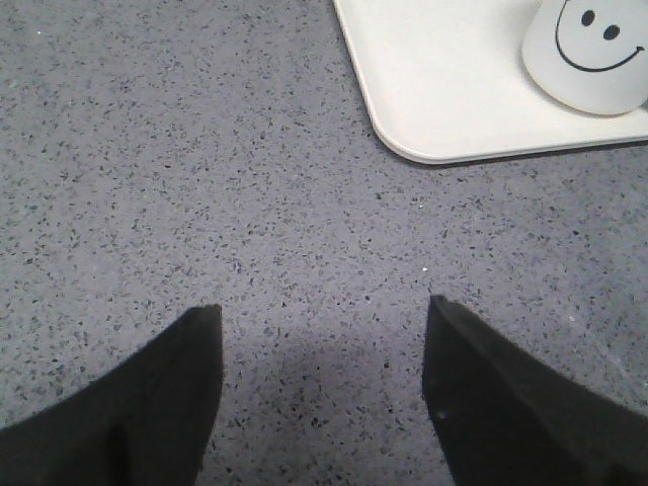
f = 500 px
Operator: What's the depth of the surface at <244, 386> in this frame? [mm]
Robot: Approximately 216mm.
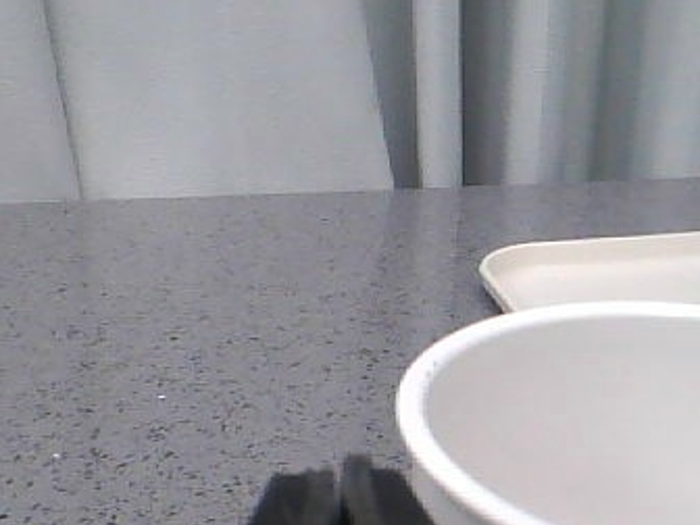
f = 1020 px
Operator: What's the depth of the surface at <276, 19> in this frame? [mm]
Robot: Approximately 558mm.
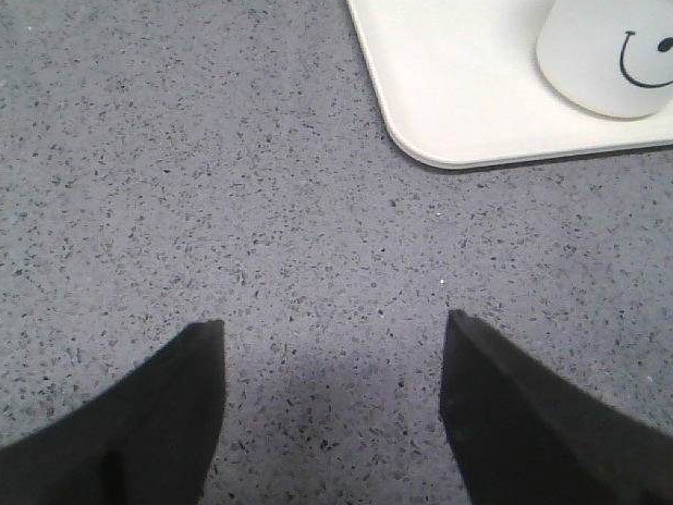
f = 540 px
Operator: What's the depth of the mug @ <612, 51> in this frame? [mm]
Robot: Approximately 282mm.
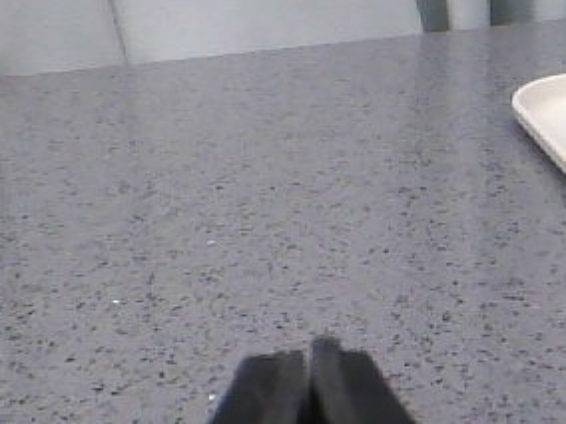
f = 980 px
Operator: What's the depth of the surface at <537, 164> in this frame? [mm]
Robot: Approximately 394mm.
